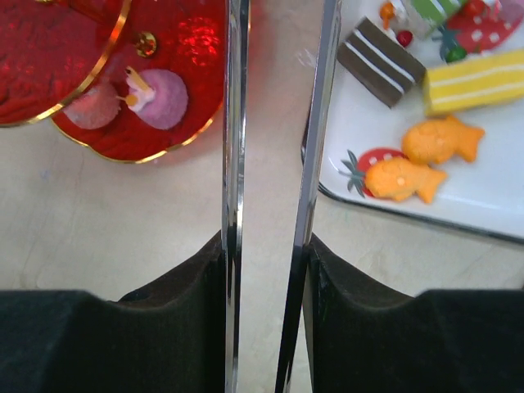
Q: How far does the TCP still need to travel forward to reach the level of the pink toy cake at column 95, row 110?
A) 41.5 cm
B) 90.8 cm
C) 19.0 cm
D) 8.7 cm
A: C)
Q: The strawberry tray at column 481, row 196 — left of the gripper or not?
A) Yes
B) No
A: B)
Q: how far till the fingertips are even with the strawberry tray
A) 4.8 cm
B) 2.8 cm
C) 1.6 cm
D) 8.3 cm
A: D)
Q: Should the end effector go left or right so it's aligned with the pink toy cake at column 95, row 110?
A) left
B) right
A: A)
